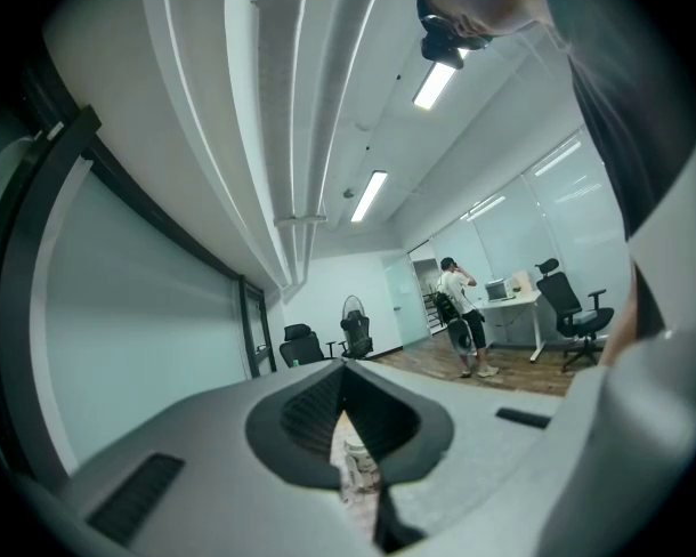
Taking depth into account, point x=350, y=190 and point x=482, y=350 are 2.85m apart.
The range from the camera to point x=308, y=316 is 3.37m.
In the real scene, point x=448, y=365 and point x=226, y=322 are separated by 2.90m, point to point.
Point x=482, y=350 sits 1.73m from the camera.
In the depth comparison of point x=226, y=322 and point x=448, y=365, the closer one is point x=226, y=322.
